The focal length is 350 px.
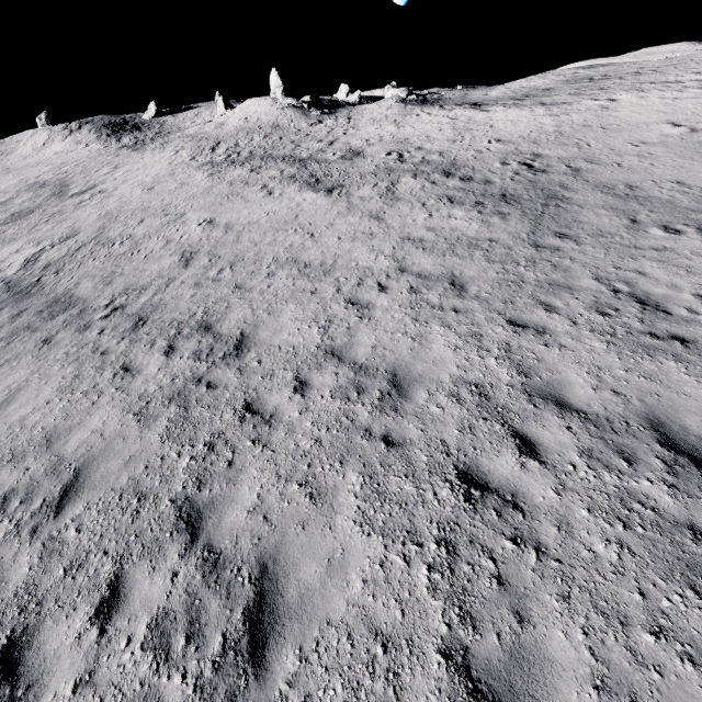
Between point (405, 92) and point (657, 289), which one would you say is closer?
point (657, 289)

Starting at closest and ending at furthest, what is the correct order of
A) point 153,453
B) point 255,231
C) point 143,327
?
point 153,453 < point 143,327 < point 255,231

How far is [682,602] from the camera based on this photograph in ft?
11.3

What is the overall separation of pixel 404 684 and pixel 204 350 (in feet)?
24.6

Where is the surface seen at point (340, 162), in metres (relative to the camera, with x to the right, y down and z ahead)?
(-0.65, -11.70, 21.83)

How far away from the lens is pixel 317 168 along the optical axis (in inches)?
853

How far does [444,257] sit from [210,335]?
23.5ft

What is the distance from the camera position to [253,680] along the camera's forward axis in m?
3.46

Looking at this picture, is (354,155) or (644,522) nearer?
(644,522)

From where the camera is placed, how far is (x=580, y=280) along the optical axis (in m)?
8.70

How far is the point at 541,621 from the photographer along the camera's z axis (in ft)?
11.5

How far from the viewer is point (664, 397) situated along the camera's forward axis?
554 centimetres

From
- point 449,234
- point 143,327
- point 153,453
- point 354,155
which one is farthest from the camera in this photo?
point 354,155

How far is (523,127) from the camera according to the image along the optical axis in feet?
69.9

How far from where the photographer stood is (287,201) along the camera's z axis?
57.7 ft

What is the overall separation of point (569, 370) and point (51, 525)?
880 cm

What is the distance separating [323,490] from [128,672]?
8.94ft

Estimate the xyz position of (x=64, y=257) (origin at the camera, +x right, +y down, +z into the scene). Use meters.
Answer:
(-14.02, -4.58, 17.16)

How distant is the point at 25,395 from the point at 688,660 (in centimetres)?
1198

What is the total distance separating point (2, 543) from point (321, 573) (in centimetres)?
488

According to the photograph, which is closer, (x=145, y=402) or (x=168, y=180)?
(x=145, y=402)

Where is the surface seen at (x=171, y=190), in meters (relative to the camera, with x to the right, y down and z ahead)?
(-12.20, -10.93, 23.88)

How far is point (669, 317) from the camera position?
23.2ft
